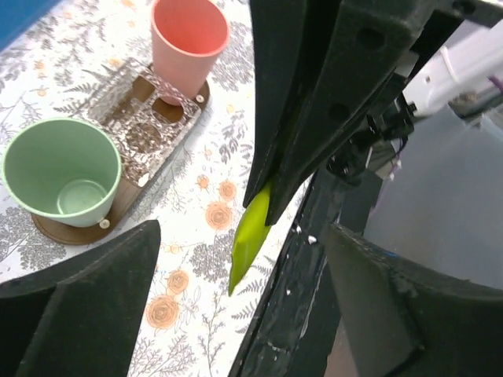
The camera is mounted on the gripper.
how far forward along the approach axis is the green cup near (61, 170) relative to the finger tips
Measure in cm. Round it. 14 centimetres.
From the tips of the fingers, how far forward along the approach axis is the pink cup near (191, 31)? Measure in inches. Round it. 13 inches.
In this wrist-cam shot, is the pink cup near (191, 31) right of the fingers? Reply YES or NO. NO.
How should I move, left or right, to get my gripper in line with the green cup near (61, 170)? Left.
